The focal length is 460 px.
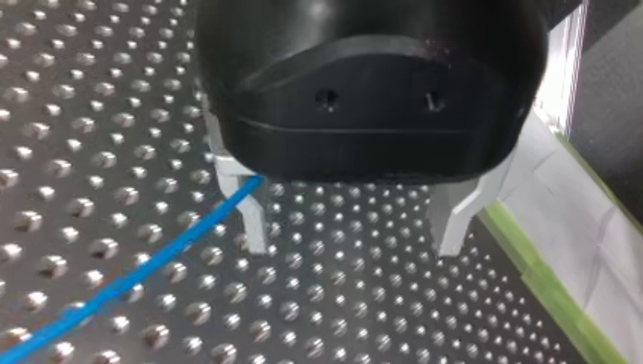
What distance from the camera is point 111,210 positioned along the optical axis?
23.8 cm

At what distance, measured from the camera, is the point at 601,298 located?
1.761 feet

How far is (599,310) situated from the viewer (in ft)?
1.700

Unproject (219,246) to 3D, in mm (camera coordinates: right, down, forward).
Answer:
(-62, 29, 267)

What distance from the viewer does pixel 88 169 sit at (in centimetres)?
24.2

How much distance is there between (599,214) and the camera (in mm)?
699

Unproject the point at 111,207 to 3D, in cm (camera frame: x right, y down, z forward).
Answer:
(-11.1, 0.5, 23.9)

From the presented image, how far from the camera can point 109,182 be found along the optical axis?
24.5 cm

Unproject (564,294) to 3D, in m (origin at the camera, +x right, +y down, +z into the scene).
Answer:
(0.249, 0.103, 0.484)

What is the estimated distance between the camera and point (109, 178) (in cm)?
24.6

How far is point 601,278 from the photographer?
0.570m

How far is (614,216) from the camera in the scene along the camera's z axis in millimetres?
736
